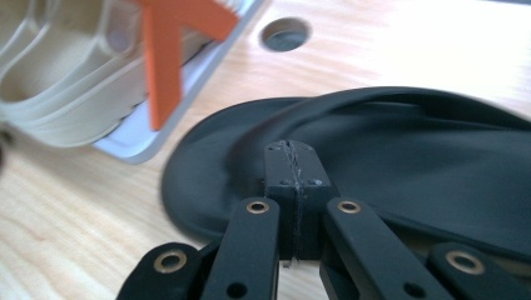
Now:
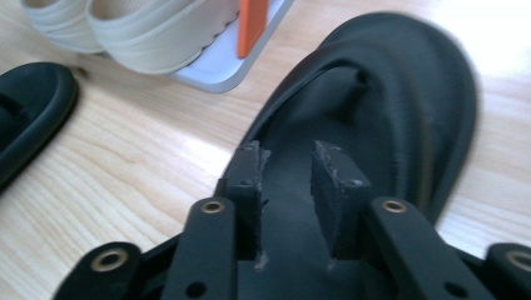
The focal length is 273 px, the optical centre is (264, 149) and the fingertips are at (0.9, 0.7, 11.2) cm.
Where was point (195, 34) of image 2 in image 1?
[110, 108]
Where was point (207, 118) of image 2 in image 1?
[121, 191]
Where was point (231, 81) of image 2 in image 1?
[144, 154]
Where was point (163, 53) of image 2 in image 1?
[76, 128]
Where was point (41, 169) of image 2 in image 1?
out of view
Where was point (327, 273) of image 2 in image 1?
out of view
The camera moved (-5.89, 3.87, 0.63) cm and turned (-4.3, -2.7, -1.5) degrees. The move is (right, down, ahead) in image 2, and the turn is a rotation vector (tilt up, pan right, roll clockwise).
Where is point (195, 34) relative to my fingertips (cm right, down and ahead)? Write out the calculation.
Same point in image 1: (110, 108)
Lens distortion: small
Without the rotation = (110, 108) rotated by (4.3, 2.7, 1.5) degrees = (126, 84)
Disparity in x = 126 - 195 = -69 px
Pixels from centre = 126 - 264 = -138 px
Depth = (focal length · move right - pixels from centre · move ahead) / disparity = (273 · (-5.89) - (-138) · 0.63) / (-69) = (-1607.97 - (-86.94)) / (-69) = -1521.03 / (-69) = 22.0 cm
Right of the camera = (x - centre x) · depth / focal length = (195 - 264) · 22.0 / 273 = -5.6 cm
Down from the camera = (y - centre y) · depth / focal length = (34 - 149) · 22.0 / 273 = -9.3 cm
Offset = (right, down, depth) - fingertips = (-5.6, -9.3, 22.0) - (0.9, 0.7, 11.2) = (-6.5, -10.0, 10.8) cm
If I closed now, would that point be between the fingertips? no
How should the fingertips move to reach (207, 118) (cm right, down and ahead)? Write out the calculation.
Same point in image 1: (121, 191)
Lens distortion: small
Without the rotation = (121, 191) rotated by (4.3, 2.7, 1.5) degrees = (137, 166)
Disparity in x = 137 - 207 = -70 px
Pixels from centre = 137 - 264 = -127 px
Depth = (focal length · move right - pixels from centre · move ahead) / disparity = (273 · (-5.89) - (-127) · 0.63) / (-70) = (-1607.97 - (-80.01)) / (-70) = -1527.96 / (-70) = 21.8 cm
Right of the camera = (x - centre x) · depth / focal length = (207 - 264) · 21.8 / 273 = -4.6 cm
Down from the camera = (y - centre y) · depth / focal length = (118 - 149) · 21.8 / 273 = -2.5 cm
Offset = (right, down, depth) - fingertips = (-4.6, -2.5, 21.8) - (0.9, 0.7, 11.2) = (-5.5, -3.2, 10.6) cm
If I closed now, would that point be between the fingertips? no
